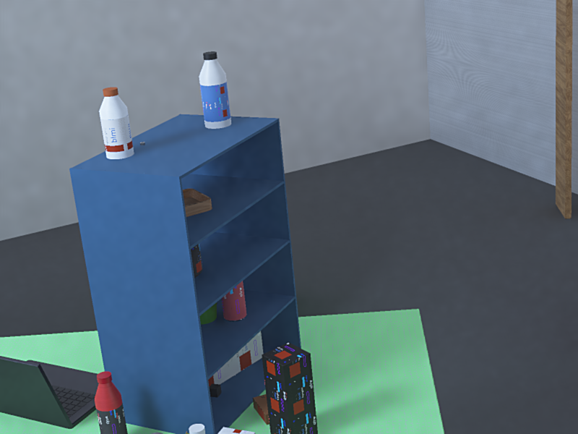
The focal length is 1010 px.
Of the surface at <356, 90> and the bottle seen at <109, 406>, the shallower in depth is the bottle seen at <109, 406>.
Seen from the camera, the surface at <6, 57> lies at a depth of 5.30 m.
Taking depth into account, the bottle seen at <109, 406> and the laptop seen at <39, 396> are 0.20 m apart.
